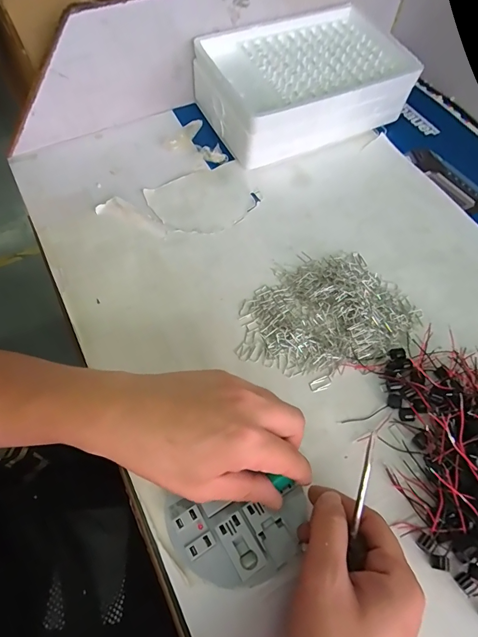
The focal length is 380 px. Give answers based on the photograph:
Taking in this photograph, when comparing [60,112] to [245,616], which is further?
[60,112]

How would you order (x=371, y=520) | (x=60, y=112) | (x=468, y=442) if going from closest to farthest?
(x=371, y=520) < (x=468, y=442) < (x=60, y=112)

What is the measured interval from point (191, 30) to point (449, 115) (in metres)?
0.366

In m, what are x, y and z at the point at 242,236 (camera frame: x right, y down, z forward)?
(0.004, -0.091, 0.432)

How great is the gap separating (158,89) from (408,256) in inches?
14.76

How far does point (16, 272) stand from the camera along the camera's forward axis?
1304 millimetres

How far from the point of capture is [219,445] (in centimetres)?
21.7

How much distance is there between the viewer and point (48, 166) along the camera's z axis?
1.542 feet

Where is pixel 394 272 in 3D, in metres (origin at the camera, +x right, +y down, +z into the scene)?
(0.166, -0.049, 0.415)

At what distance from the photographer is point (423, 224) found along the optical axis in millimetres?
454

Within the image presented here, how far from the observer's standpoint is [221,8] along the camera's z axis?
1.530 ft

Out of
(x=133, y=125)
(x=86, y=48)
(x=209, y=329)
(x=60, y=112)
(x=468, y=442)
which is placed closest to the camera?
(x=468, y=442)

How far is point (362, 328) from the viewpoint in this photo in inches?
14.32

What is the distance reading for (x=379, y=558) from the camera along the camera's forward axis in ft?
0.750

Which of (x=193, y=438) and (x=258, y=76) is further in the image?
(x=258, y=76)

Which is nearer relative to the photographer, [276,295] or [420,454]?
[420,454]

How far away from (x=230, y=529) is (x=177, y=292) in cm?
22.2

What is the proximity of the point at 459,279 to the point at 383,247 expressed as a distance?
3.36 inches

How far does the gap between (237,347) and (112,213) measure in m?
0.215

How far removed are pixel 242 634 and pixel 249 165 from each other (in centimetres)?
45.2

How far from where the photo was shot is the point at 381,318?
37.2 centimetres

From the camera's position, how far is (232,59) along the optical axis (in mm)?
482

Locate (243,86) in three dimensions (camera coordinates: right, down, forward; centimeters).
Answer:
(0.5, -27.2, 45.9)
